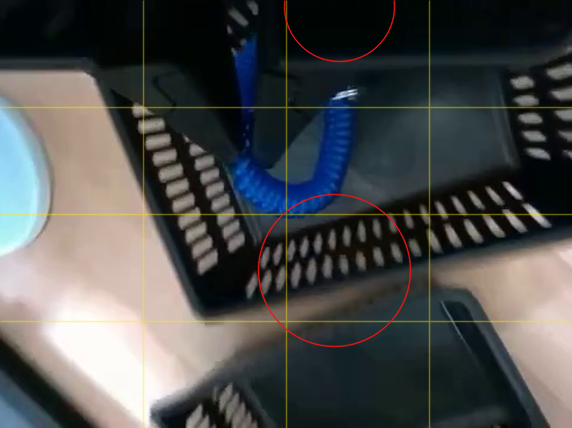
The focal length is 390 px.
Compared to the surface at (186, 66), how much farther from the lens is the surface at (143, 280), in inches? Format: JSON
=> {"result_in": 6.6}
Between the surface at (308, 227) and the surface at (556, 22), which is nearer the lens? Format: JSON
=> {"result": "surface at (556, 22)"}
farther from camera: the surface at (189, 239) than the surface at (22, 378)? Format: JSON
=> {"result": false}
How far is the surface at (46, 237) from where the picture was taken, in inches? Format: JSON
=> {"result_in": 9.4}
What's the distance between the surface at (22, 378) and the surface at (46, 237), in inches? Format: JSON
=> {"result_in": 4.2}
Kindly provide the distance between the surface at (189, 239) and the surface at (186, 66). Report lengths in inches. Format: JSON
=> {"result_in": 4.4}
